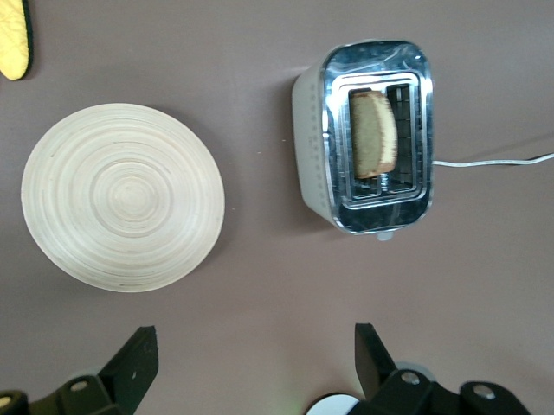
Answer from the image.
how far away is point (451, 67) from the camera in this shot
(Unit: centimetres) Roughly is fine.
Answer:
About 62 centimetres.
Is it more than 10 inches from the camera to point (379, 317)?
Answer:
yep
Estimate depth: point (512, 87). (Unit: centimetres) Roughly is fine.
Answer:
65 centimetres or so.
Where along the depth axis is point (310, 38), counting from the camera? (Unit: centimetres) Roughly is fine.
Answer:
Depth: 56 centimetres.
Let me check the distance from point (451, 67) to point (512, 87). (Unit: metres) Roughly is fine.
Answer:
About 0.14 metres, straight-line.
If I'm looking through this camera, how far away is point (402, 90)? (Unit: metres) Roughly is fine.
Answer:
About 0.43 metres.
